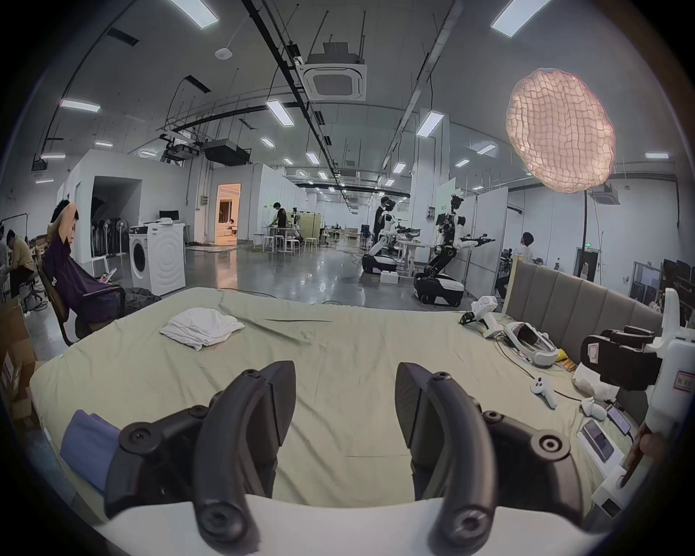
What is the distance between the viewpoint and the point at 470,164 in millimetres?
5782

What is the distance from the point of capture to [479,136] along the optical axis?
191.87 inches

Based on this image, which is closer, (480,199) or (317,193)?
(480,199)

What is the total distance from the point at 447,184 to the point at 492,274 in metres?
2.13

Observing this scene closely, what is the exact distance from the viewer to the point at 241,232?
643.8 centimetres

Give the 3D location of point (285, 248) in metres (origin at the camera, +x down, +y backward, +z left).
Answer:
(-0.839, -5.497, 1.740)

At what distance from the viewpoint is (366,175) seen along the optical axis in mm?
7136

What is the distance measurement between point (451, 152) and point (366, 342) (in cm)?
741.2

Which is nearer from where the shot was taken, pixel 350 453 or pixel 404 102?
pixel 350 453

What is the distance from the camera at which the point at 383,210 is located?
402.5 cm

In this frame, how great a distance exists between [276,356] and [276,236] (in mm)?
5861

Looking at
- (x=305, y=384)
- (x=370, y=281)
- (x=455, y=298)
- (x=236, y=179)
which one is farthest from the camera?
(x=236, y=179)

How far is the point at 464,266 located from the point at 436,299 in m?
1.35

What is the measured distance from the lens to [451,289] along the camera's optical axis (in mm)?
2519

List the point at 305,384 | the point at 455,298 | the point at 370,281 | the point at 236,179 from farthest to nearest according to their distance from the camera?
the point at 236,179 → the point at 370,281 → the point at 455,298 → the point at 305,384

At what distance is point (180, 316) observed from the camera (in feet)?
1.95

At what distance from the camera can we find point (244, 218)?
6.35 m

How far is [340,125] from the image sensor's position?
18.741 ft

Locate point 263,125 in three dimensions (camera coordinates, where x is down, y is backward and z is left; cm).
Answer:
(-507.2, -518.9, 280.7)

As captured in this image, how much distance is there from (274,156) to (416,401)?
328.60 inches

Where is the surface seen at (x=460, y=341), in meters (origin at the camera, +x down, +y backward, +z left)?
(0.258, -0.739, -0.466)

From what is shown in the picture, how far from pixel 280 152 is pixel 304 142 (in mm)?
999

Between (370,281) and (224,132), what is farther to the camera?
(224,132)
